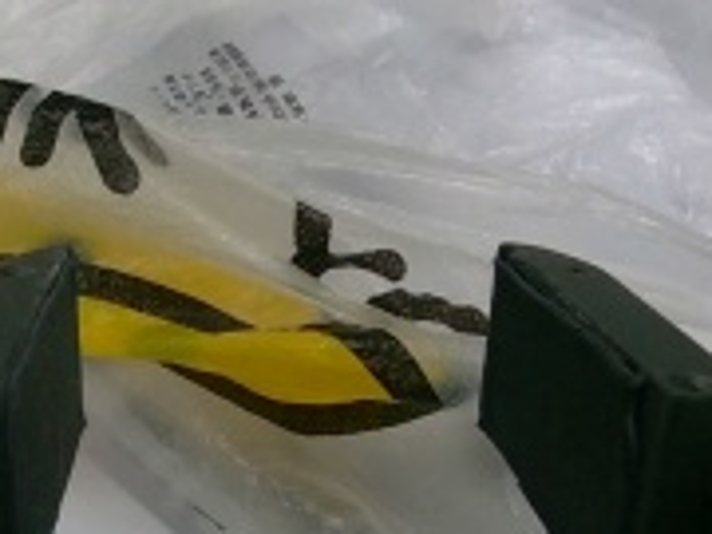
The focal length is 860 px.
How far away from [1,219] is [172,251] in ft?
0.10

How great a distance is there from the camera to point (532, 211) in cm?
14.2

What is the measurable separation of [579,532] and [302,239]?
0.225 ft

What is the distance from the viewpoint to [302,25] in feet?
0.74

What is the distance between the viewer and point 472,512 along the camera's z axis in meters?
0.14

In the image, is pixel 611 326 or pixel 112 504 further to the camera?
pixel 112 504

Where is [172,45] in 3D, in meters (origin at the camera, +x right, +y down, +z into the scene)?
(-0.047, -0.056, 0.216)

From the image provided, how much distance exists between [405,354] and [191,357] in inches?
1.37

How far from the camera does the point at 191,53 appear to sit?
21.8cm

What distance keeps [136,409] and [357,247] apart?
58 millimetres

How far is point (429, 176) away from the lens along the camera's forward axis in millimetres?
144

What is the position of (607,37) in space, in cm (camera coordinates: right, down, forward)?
(6.2, -5.8, 22.9)

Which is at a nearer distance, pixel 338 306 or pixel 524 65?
pixel 338 306

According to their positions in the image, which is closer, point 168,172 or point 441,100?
point 168,172

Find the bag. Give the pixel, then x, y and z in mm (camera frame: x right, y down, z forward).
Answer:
(270, 346), at (-14, 12, 133)

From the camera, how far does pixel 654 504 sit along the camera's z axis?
78mm

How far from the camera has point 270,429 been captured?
15.2 centimetres

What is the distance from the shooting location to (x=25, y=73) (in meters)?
0.19
